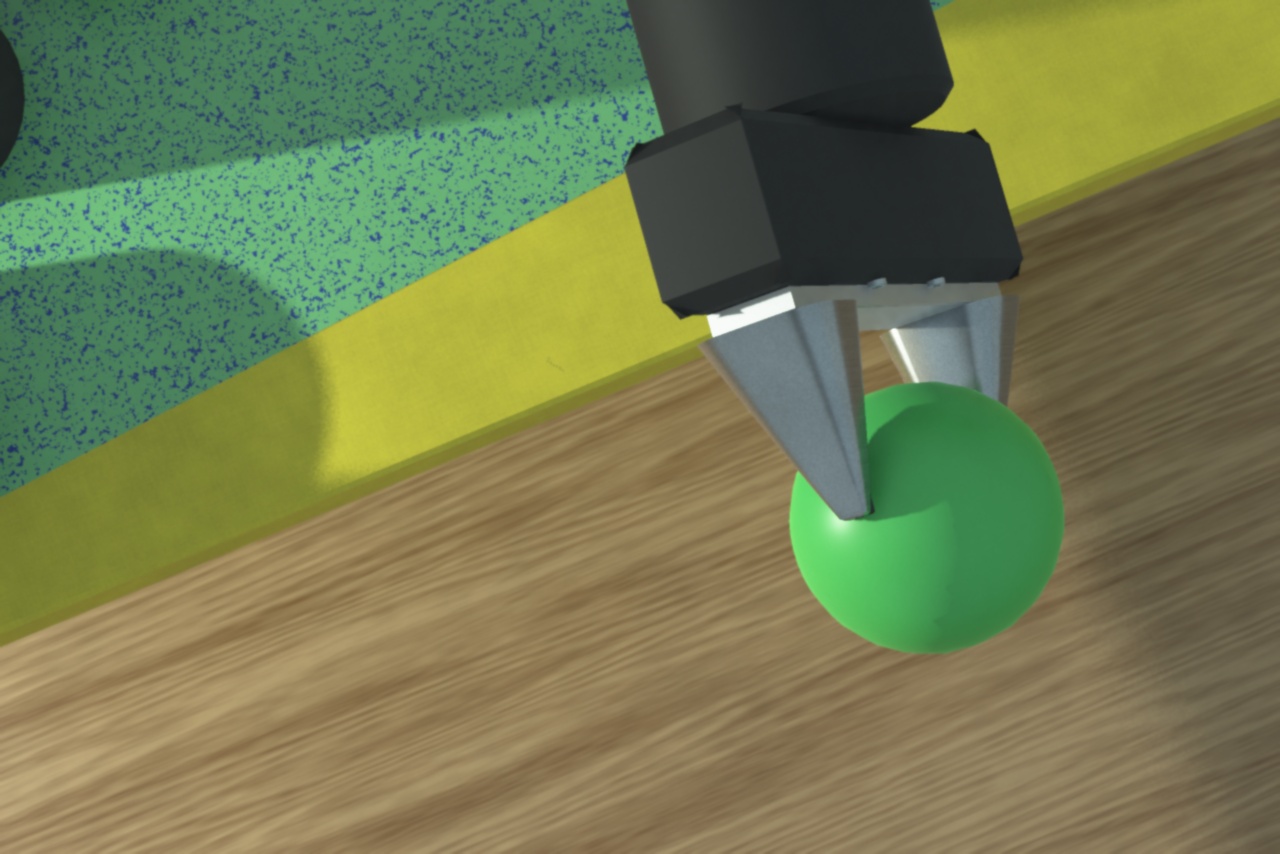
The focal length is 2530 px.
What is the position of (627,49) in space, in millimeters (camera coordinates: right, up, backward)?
(-5, 138, -927)

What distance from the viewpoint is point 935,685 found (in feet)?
5.061

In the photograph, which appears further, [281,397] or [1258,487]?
[1258,487]

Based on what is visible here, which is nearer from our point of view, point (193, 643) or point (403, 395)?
point (403, 395)

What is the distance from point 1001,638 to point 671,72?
3.220ft

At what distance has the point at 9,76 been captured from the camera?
895mm

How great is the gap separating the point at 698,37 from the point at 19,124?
39.0 cm

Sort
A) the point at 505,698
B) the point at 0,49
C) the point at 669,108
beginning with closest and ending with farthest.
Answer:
the point at 669,108
the point at 0,49
the point at 505,698

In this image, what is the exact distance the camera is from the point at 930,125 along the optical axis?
925 mm

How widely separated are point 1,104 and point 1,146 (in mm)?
21

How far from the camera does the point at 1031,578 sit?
601 millimetres

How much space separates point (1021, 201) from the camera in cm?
92.1

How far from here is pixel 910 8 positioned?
610 mm

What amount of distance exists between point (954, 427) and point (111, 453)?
1.308ft

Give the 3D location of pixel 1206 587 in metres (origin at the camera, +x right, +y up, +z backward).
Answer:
(0.348, -0.099, -1.556)

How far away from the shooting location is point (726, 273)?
567 mm

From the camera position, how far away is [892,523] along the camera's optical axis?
59.1 centimetres

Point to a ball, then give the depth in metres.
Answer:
[936, 523], 0.588 metres
